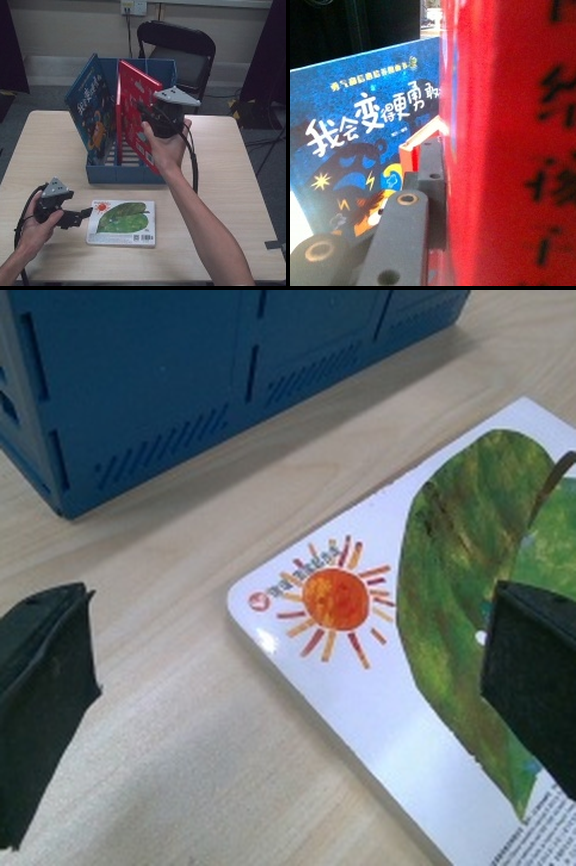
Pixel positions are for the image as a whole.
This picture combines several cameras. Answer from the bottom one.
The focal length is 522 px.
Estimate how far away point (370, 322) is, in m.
0.234
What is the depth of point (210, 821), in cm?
13.8
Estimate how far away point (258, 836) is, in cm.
13.7
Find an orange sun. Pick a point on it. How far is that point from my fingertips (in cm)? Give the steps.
Where the fingertips would meet: at (285, 608), depth: about 11.2 cm
Orange sun: at (334, 598), depth: about 16.9 cm
Forward = object depth - fingertip depth = 16.9 - 11.2 = 5.7 cm
Right of the fingertips: about 2.1 cm
Down from the fingertips: about 0.0 cm
Straight-line distance = sqrt(forward^2 + right^2 + down^2) = sqrt(5.7^2 + 2.1^2 + 0.0^2) = 6.1 cm
